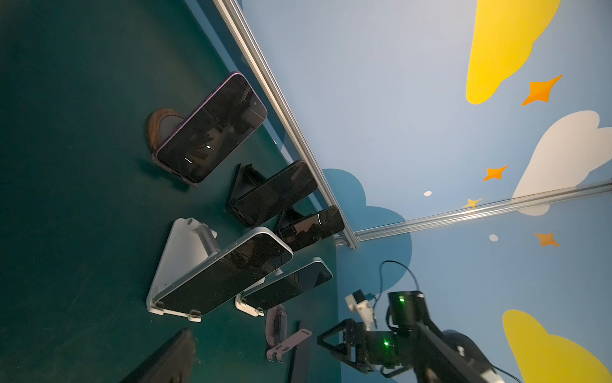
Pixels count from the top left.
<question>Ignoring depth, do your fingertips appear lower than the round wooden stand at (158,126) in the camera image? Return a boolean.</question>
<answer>True</answer>
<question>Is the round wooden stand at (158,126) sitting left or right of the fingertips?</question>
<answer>left</answer>
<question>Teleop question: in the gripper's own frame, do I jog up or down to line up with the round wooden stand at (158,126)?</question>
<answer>Up</answer>
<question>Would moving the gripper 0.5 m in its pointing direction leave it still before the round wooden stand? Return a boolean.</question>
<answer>False</answer>
